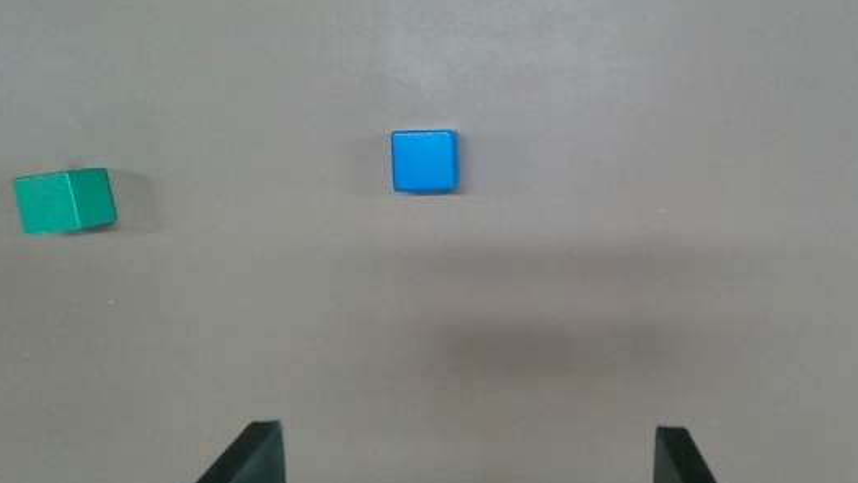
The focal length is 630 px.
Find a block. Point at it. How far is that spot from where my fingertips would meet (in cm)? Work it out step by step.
Where the fingertips would meet: pixel (474, 439), depth ~ 16.4 cm
Block: pixel (72, 199), depth ~ 52.3 cm
Forward = object depth - fingertip depth = 52.3 - 16.4 = 35.9 cm
Right of the fingertips ~ -36.1 cm
Down from the fingertips ~ -6.8 cm
Distance = sqrt(forward**2 + right**2 + down**2) = sqrt(35.9**2 + (-36.1)**2 + (-6.8)**2) = 51.4 cm
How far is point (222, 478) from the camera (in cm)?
12.2
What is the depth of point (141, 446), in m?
0.601
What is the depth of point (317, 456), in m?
0.601
